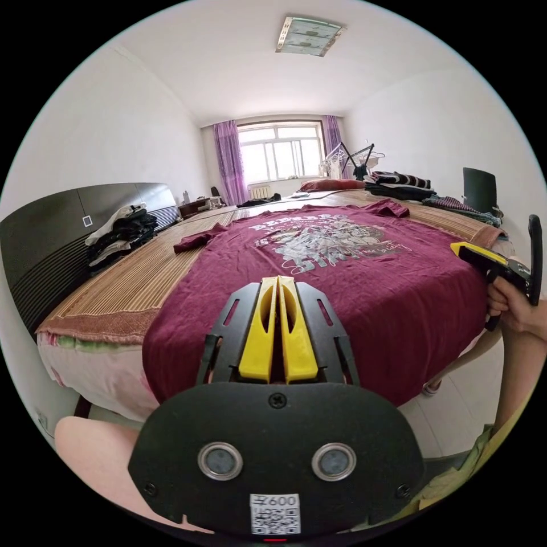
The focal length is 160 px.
In this image, the depth of the point at (393, 282) is roughly 18.9 cm.
The point at (155, 364) and the point at (393, 282) are 31.9 cm apart.
For the point at (391, 209) versus the point at (155, 364), the deeper object is the point at (391, 209).
The camera's distance to the point at (170, 160) comes out to 206.4 cm.
Subtracting the depth of the point at (408, 205) from that of the point at (298, 163) gives 340.9 cm.
From the lens, the point at (267, 392) is about 4.8 cm away.
From the point at (408, 205) to the point at (298, 163) it is 452.2 cm.
